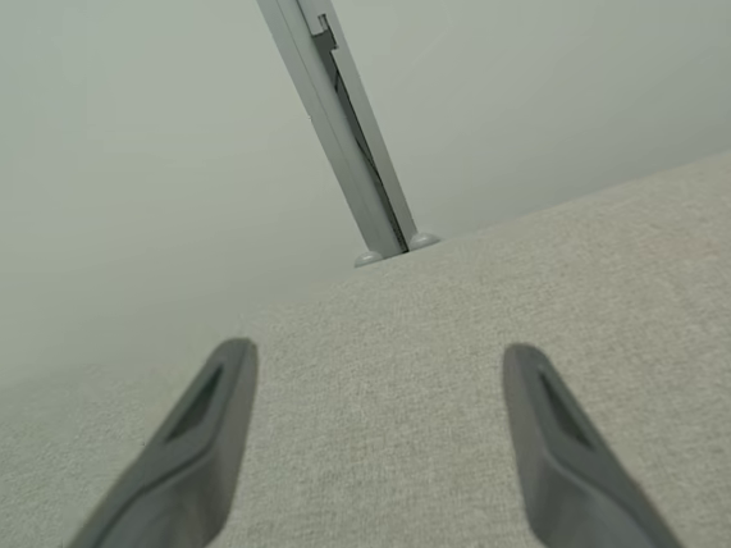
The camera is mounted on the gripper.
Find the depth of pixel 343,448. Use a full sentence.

The camera sees pixel 343,448 at a depth of 272 millimeters.

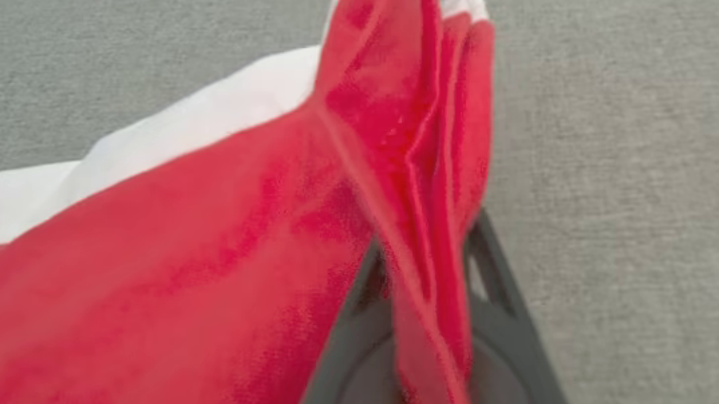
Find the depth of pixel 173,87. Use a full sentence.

The camera sees pixel 173,87 at a depth of 210 millimeters.

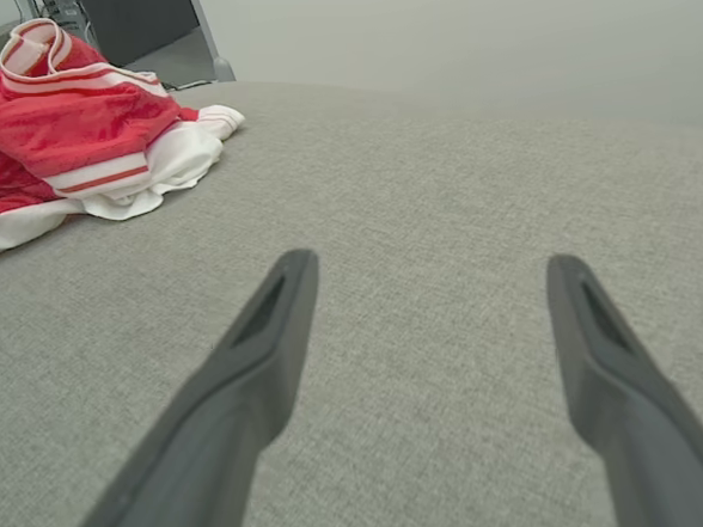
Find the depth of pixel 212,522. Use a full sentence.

The camera sees pixel 212,522 at a depth of 67 millimeters.

